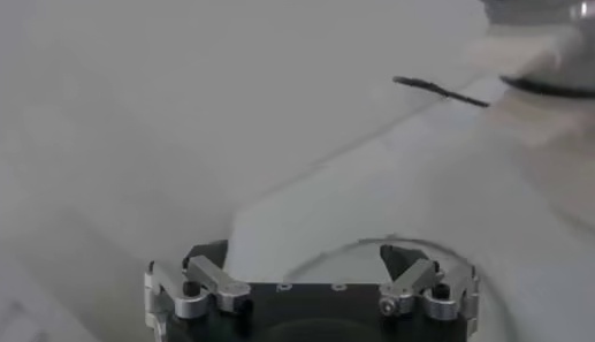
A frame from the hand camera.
(1) Measure how far the spot at (317, 61) and the spot at (43, 14) are from each other. Report lengths in meters. Number only.
Solution: 0.439
(2) Where along the depth axis is the spot at (43, 14), counting from the camera? Report lengths in meters. Number only.
Solution: 0.564
(3) Please tell me the depth of the spot at (60, 66) as seen from the camera. Report lengths in meters. Number only.
Solution: 0.594
(4) Between the spot at (289, 111) and the spot at (532, 98), what's closest to the camera?
Solution: spot at (532, 98)
(5) how far away is the spot at (199, 241) from the camera in this shot
Report lengths in meters. Number only.
Solution: 0.740
(6) 0.3 m — is the spot at (426, 138) closer than that to the camera?
Solution: No
(7) how far away is the spot at (532, 98) from the spot at (289, 111)
Report lengths in meters. Number only.
Solution: 0.419
